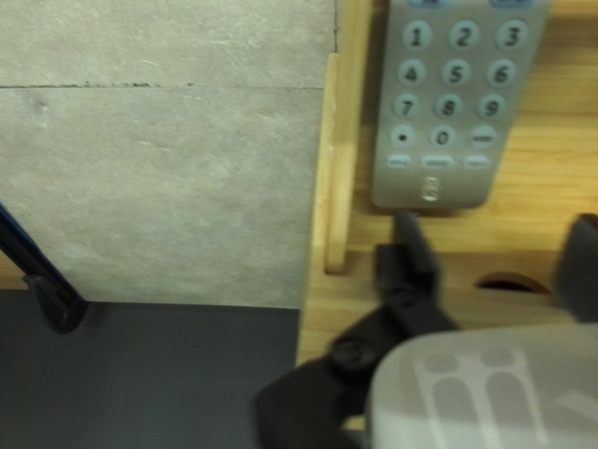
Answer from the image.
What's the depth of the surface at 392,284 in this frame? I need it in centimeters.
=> I'd estimate 12.0 cm.
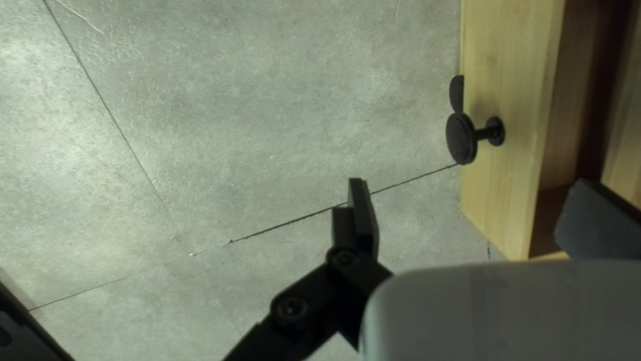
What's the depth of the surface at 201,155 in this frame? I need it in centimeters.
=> I'd estimate 31.1 cm.
